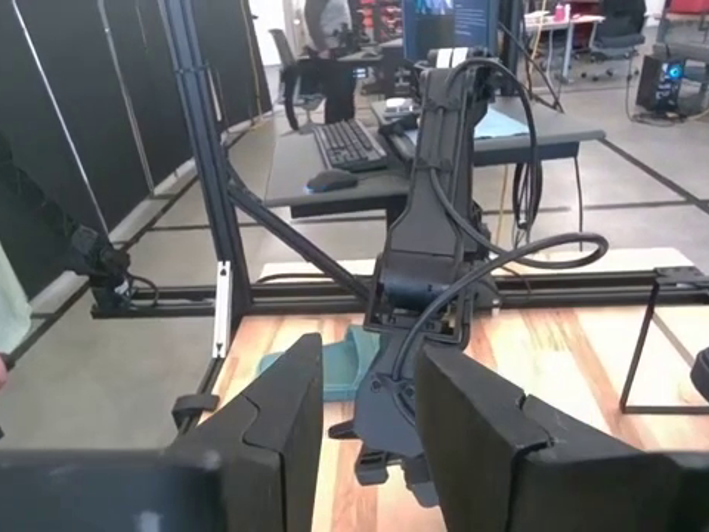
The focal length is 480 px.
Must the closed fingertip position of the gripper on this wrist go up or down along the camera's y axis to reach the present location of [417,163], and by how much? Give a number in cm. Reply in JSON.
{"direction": "up", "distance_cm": 11.1}

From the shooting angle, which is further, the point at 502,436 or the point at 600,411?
the point at 600,411

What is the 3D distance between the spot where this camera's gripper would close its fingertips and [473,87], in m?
0.419

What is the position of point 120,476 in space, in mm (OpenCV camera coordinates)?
(-17, 16, 34)

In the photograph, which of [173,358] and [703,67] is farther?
[703,67]

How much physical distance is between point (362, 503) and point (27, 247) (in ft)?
9.115

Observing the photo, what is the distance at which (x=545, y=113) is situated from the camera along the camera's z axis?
4.236 feet

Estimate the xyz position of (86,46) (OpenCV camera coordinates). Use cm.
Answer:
(-178.0, -145.6, 304.8)

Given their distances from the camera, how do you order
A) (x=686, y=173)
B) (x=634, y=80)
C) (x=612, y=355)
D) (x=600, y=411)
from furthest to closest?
(x=634, y=80) → (x=686, y=173) → (x=612, y=355) → (x=600, y=411)

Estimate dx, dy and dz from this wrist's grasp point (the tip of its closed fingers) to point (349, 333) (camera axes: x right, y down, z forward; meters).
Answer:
(-0.011, 0.074, 0.559)

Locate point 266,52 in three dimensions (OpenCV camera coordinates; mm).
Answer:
(-924, -2226, 4950)

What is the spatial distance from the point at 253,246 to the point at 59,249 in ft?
6.741

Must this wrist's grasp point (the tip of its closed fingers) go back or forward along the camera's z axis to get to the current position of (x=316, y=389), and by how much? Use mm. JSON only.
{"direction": "back", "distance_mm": 25}

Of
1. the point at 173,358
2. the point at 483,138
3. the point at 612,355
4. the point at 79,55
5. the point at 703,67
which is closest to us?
the point at 612,355

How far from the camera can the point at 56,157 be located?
2787 millimetres

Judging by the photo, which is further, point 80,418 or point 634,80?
point 634,80

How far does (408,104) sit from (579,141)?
20.68 inches

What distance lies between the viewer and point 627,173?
3.524 metres

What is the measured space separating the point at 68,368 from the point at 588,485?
98.50 inches

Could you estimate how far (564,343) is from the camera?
702mm

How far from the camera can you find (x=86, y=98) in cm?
305.3

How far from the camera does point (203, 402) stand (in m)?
0.631

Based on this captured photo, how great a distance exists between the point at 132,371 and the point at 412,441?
2.027 m

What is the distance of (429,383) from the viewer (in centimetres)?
9.4

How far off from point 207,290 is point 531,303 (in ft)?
1.805

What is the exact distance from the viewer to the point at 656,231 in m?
2.744

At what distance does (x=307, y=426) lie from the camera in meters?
0.074
